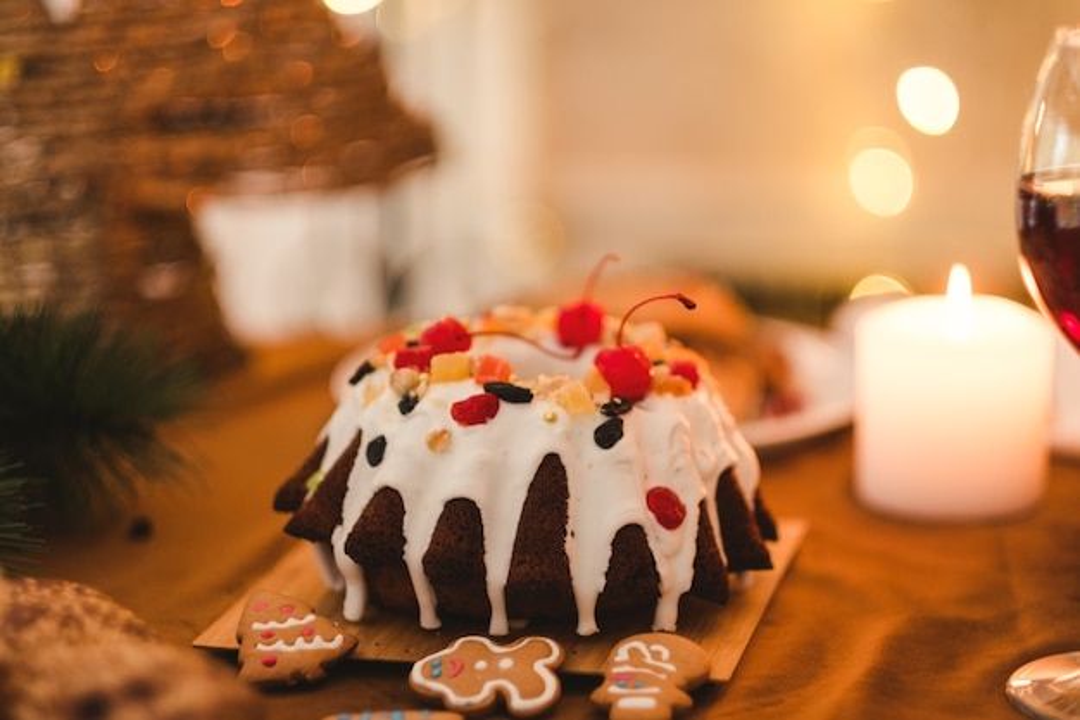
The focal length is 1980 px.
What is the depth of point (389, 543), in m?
0.85
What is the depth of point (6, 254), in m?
1.20
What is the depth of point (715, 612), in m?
0.89
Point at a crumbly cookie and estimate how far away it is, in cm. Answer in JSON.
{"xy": [287, 641], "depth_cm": 82.7}
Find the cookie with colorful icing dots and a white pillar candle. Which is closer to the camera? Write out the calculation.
Cookie with colorful icing dots: at (492, 675), depth: about 79.3 cm
White pillar candle: at (953, 404), depth: about 101.1 cm
Depths: 79.3 < 101.1
Closer: cookie with colorful icing dots
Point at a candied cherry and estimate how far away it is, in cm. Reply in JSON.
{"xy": [632, 358], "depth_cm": 87.4}
